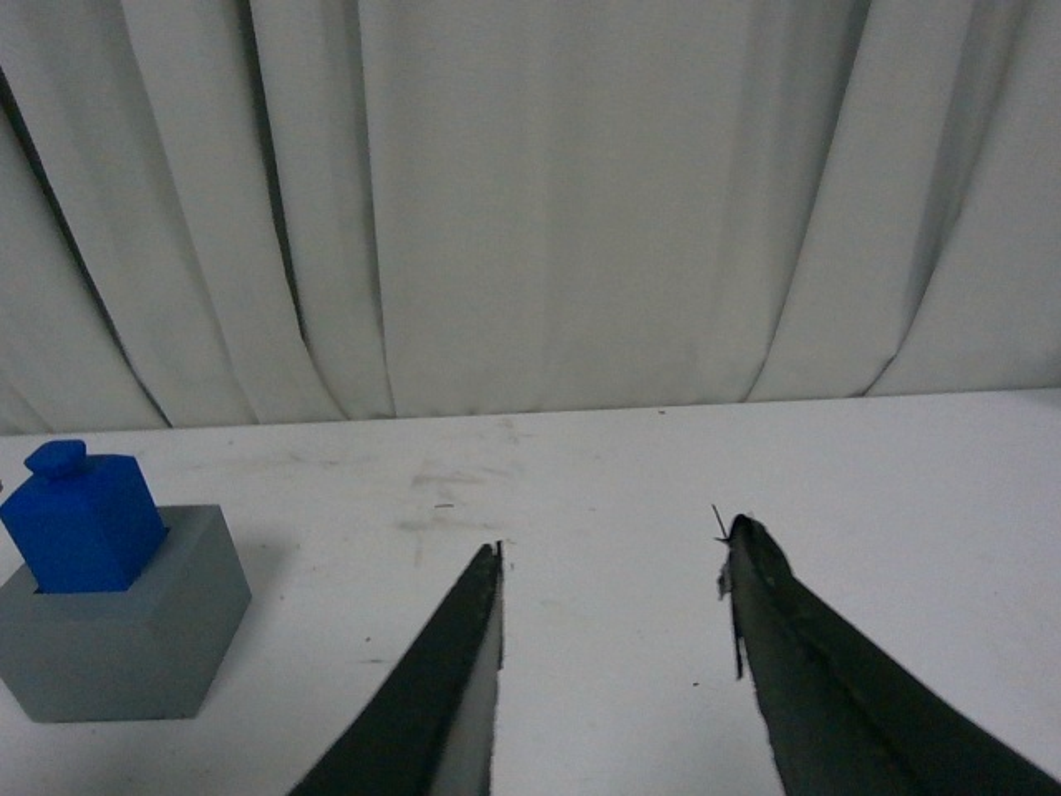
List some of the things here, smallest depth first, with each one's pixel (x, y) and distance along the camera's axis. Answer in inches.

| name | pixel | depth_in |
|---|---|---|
| blue cube with knob | [121, 606] | 13.0 |
| gray box | [153, 649] | 13.1 |
| white curtain | [213, 211] | 18.6 |

